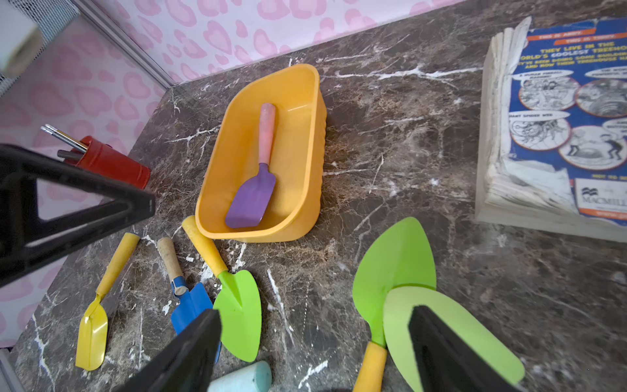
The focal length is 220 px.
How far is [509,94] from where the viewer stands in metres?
0.211

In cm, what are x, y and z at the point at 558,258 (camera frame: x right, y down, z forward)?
(20.0, 4.6, 17.7)

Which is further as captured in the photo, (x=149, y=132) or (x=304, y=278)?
(x=149, y=132)

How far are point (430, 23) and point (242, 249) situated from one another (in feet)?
1.408

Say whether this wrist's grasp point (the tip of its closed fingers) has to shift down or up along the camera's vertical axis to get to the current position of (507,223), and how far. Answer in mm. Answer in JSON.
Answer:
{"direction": "up", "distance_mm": 28}

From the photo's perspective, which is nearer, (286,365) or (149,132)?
(286,365)

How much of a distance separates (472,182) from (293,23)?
0.452 metres

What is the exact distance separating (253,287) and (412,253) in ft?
0.612

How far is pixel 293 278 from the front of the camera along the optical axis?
26.4cm

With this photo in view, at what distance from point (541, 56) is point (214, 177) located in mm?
392

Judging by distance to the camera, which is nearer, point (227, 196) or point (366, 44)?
point (227, 196)

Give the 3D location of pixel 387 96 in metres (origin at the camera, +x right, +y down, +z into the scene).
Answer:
(0.111, -0.134, 0.316)

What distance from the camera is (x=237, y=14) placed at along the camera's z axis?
0.477 meters

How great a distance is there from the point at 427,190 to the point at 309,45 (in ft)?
1.326

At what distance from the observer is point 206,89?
57.8 cm

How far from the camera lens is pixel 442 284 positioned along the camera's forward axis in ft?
0.662

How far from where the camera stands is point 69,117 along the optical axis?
551 mm

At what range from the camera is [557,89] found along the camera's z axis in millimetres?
199

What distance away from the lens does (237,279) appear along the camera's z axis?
0.960ft

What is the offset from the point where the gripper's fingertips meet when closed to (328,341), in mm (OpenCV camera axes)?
(18, 86, 126)

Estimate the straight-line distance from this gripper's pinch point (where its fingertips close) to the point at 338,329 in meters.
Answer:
0.150

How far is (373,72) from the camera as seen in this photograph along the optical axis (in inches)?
13.73

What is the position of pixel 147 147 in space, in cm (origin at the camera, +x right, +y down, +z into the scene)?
(-43.7, -12.2, 58.6)

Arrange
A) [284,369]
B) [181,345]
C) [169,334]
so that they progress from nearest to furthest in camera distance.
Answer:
[181,345] → [284,369] → [169,334]

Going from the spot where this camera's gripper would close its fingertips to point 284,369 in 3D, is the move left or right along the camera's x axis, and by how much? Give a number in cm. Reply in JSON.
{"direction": "left", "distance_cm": 2.7}

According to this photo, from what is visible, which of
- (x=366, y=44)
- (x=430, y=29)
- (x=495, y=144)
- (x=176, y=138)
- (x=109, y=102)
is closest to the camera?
(x=495, y=144)

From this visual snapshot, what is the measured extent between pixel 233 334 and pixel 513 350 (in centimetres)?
26.8
